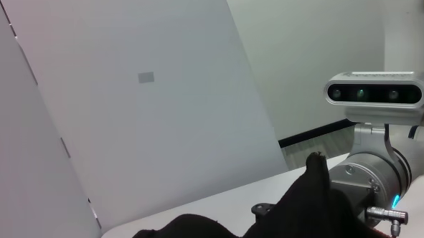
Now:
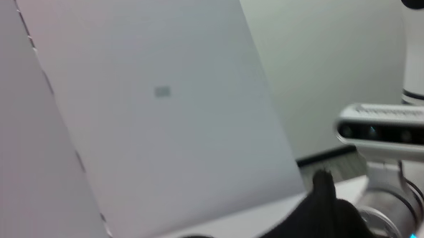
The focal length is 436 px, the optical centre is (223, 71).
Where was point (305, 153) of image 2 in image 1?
[288, 134]
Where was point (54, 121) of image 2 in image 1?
[38, 108]
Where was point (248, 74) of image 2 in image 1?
[230, 58]
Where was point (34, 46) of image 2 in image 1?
[15, 35]
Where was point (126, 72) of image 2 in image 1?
[109, 59]
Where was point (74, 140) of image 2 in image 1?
[59, 126]
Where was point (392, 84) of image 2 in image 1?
[372, 65]
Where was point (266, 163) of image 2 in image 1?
[249, 144]
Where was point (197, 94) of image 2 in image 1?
[180, 79]
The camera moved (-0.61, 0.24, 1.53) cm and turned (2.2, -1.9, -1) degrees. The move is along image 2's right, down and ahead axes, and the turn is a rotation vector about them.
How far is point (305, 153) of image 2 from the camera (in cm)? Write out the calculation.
In image 1: (288, 134)
Lens distortion: small
With the camera's turn undone = (288, 134) rotated by (-2.2, 1.9, 1) degrees = (302, 153)
Shift in x = 302 - 305 = -3 px, too small to triangulate
Depth ≈ 235.4 cm
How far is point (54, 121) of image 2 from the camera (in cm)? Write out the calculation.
In image 1: (38, 108)
Lens distortion: small
With the camera's turn undone = (38, 108) rotated by (-2.2, 1.9, 1) degrees = (53, 121)
Shift in x = 53 - 54 = -1 px, too small to triangulate
Depth ≈ 83.5 cm
